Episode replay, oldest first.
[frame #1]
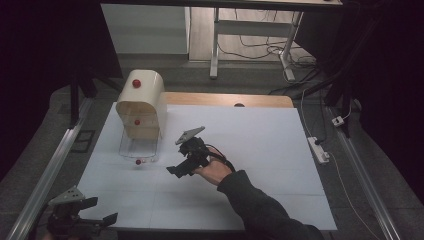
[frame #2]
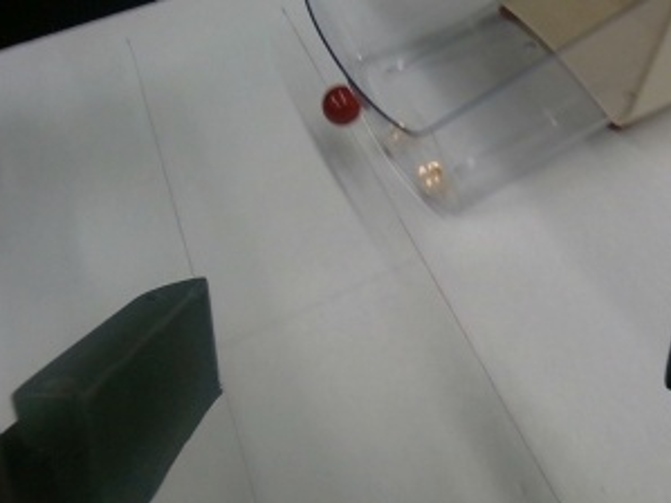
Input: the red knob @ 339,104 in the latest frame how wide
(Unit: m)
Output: ~0.017 m
